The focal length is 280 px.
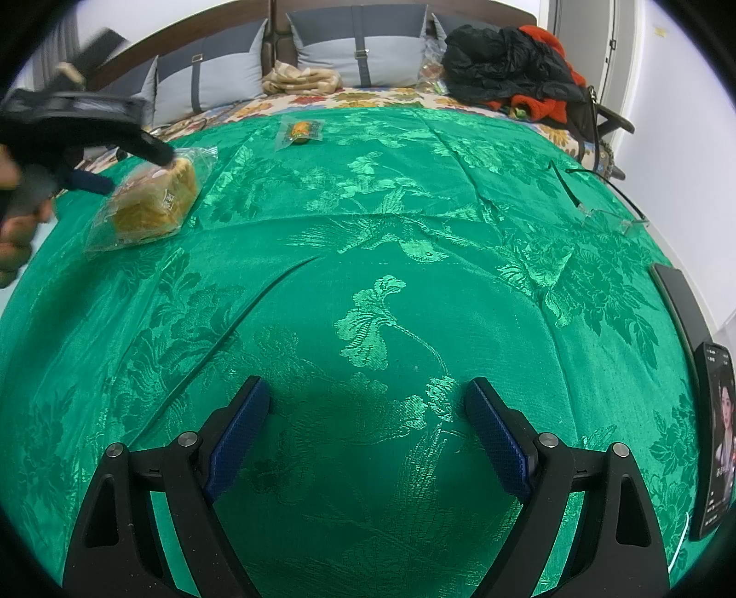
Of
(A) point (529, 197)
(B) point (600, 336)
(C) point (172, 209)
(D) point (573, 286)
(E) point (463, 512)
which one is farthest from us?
(A) point (529, 197)

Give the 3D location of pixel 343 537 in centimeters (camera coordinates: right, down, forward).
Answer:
(-0.8, 8.8, 8.1)

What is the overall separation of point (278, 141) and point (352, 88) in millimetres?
881

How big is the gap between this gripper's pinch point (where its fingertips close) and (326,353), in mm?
23

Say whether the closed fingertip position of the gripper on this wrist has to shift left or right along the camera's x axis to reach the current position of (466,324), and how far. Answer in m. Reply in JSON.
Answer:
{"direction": "right", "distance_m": 0.051}

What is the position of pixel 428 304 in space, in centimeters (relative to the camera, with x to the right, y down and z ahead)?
(3.3, 0.0, 14.6)

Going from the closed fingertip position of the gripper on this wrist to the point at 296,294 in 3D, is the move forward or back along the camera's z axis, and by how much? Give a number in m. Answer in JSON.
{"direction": "forward", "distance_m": 0.022}

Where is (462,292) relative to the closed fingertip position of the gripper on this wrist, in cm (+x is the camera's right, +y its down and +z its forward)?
(5.3, -4.3, 2.1)

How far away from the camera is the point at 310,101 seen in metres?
0.745

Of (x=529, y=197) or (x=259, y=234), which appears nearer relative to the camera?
(x=259, y=234)

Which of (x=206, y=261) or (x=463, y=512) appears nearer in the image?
(x=463, y=512)

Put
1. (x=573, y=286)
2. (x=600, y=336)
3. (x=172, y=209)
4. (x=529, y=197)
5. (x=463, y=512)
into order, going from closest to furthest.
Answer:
(x=463, y=512) → (x=600, y=336) → (x=573, y=286) → (x=172, y=209) → (x=529, y=197)

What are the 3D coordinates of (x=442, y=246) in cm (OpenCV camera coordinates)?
(5.0, -3.7, 17.4)

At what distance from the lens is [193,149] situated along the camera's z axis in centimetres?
21.2

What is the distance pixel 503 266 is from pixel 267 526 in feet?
0.611

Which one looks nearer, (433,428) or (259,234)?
(433,428)

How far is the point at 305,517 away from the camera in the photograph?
85mm

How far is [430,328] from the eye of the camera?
137 millimetres

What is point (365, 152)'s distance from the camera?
267mm

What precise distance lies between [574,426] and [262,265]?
19.4 centimetres

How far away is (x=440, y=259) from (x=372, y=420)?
0.102 metres

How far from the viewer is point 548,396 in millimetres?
111

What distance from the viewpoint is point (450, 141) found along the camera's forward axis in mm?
298

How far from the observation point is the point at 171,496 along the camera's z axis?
45mm

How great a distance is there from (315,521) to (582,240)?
26.6cm

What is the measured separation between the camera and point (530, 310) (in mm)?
142

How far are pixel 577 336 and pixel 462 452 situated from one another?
0.097 m
